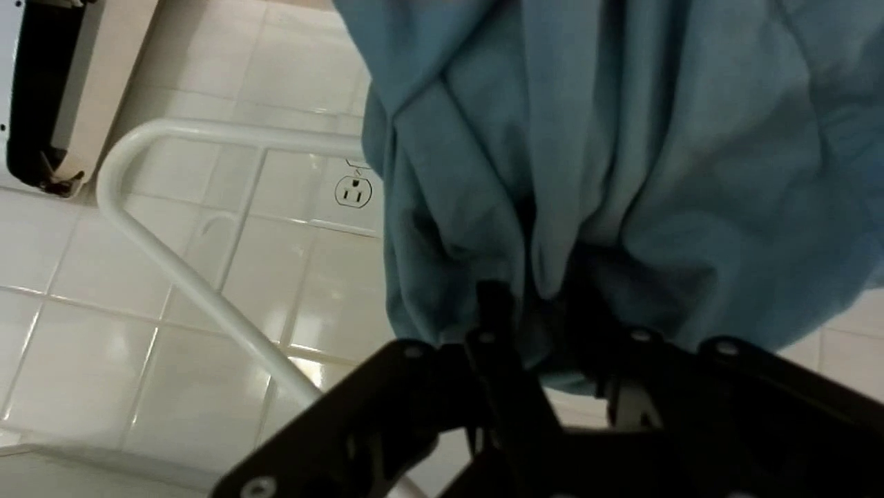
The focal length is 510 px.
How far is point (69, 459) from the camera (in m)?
0.418
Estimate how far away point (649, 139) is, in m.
0.134
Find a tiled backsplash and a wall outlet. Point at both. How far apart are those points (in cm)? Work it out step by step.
Tiled backsplash: at (127, 379), depth ≈ 43.8 cm
Wall outlet: at (354, 185), depth ≈ 46.8 cm
Gap in the image plane ≈ 25.6 cm
Depth gap = 46.8 - 43.8 = 3.0 cm
Total distance = √(gap in the image plane² + depth gap²) = √(25.6² + 3.0²) = 25.8 cm
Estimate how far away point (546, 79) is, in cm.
12.6
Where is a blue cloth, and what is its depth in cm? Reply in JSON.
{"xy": [639, 137], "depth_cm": 13.3}
